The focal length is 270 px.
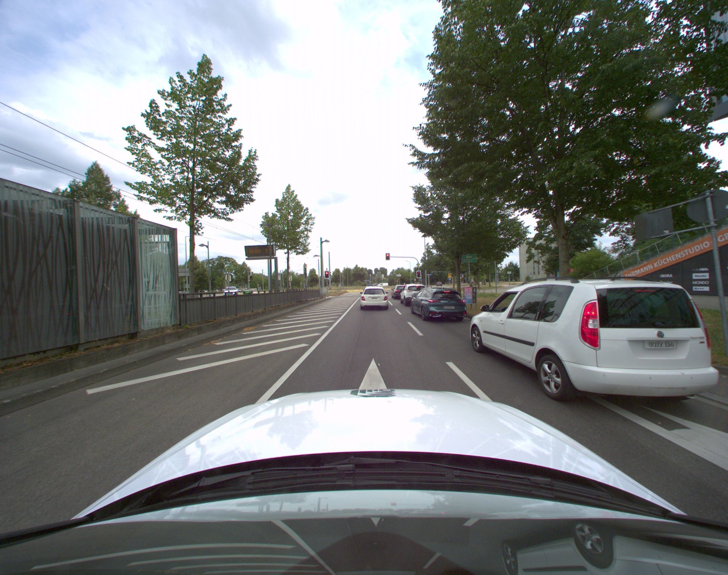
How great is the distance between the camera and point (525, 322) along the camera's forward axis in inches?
171

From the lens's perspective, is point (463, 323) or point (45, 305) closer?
point (45, 305)

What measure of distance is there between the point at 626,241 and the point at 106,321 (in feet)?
300

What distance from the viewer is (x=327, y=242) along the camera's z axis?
2934 centimetres

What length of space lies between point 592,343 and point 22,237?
26.9 ft

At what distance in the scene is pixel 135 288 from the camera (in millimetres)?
5975

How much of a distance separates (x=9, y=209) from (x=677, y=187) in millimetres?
12923

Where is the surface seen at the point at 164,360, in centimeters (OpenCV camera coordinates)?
(-431, 154, 573)

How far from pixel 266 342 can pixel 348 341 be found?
2245mm

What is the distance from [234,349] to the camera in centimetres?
669

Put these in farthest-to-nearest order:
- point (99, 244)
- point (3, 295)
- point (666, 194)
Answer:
point (666, 194) → point (99, 244) → point (3, 295)

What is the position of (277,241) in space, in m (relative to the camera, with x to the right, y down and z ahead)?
(-5.98, -2.89, 17.79)

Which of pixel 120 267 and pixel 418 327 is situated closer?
pixel 120 267

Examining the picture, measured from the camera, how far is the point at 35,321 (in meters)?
4.35

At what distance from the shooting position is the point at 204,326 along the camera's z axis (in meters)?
8.12

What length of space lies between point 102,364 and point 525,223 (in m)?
21.3

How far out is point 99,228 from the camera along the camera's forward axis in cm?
540

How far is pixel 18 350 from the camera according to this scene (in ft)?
13.5

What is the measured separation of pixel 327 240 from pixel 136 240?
2334 cm

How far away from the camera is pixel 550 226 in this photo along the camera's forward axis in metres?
8.97

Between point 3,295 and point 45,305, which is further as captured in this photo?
point 45,305

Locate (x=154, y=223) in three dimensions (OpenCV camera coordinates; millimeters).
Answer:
(-5230, -1501, 6651)

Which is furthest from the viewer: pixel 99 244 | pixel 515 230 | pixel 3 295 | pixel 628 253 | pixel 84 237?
pixel 628 253
